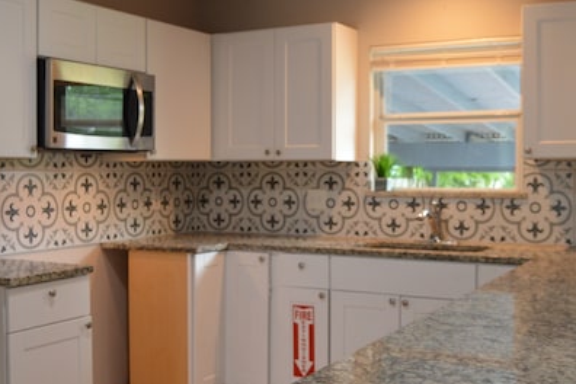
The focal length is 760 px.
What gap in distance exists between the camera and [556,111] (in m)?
3.68

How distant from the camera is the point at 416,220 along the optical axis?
4.37 m

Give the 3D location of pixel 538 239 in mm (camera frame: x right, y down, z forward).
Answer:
(1336, 252, 4036)

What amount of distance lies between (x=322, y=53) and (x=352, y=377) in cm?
302

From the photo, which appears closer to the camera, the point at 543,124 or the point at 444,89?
the point at 543,124

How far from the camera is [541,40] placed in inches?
145

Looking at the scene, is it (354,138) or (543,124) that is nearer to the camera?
(543,124)

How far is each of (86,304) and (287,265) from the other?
115 centimetres

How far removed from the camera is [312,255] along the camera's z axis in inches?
158

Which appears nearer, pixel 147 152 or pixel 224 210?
pixel 147 152

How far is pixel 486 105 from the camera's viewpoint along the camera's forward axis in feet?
14.0

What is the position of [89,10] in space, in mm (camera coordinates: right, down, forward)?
(-964, -880, 3742)

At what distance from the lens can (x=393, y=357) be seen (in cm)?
165

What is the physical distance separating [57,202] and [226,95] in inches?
46.5

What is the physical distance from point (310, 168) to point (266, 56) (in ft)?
2.40

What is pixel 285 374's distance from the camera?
4111 millimetres

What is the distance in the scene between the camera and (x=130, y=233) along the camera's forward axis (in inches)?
179

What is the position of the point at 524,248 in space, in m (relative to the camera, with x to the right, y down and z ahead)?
(1.22, 0.29, 3.91)

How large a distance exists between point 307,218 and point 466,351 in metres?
3.02

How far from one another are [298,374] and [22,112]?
1.92 m

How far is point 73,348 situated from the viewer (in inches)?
130
